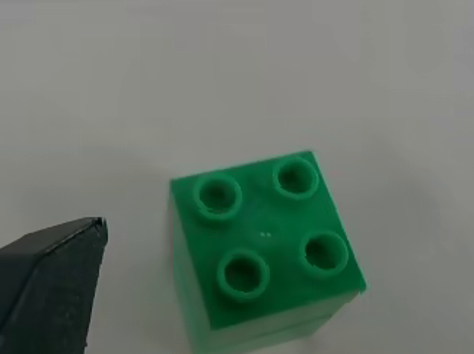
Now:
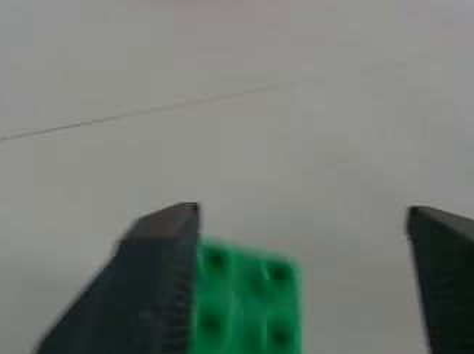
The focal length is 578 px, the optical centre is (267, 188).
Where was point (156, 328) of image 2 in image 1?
on the gripper
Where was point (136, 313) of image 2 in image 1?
on the gripper
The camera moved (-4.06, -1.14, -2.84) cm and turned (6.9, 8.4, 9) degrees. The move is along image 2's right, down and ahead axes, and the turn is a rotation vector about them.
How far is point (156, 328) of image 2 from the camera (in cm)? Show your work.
Match in image 1: it moves with the camera, so can't triangulate
Estimated depth ≈ 6.5 cm
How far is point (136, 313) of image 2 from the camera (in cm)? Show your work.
Match in image 1: it moves with the camera, so can't triangulate
Estimated depth ≈ 6.6 cm
